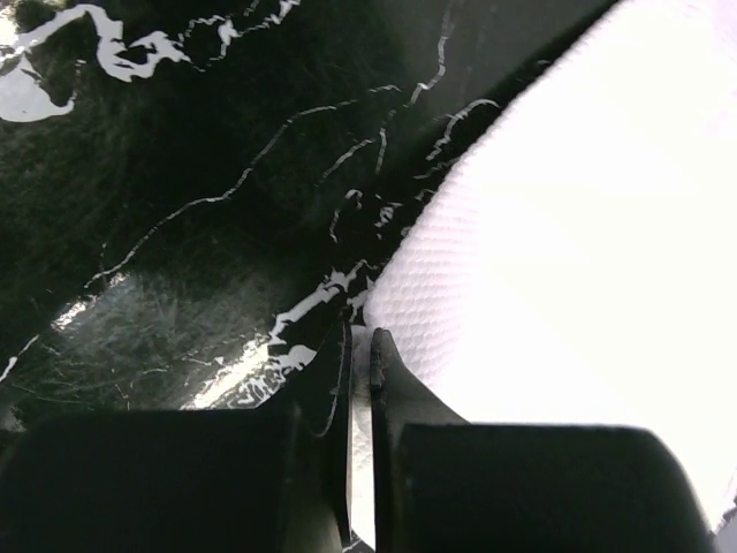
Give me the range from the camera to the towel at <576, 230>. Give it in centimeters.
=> The towel at <576, 230> sits about 23 cm away.
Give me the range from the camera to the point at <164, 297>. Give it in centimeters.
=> The point at <164, 297> sits about 16 cm away.
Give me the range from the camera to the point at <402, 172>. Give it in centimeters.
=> The point at <402, 172> sits about 19 cm away.
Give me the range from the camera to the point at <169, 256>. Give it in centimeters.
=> The point at <169, 256> sits about 16 cm away.
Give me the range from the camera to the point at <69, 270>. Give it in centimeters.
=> The point at <69, 270> sits about 14 cm away.
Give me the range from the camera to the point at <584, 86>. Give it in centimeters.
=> The point at <584, 86> sits about 20 cm away.
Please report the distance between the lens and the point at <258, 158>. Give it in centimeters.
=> About 16 cm from the camera.
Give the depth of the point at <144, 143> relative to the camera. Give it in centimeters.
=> About 14 cm from the camera.
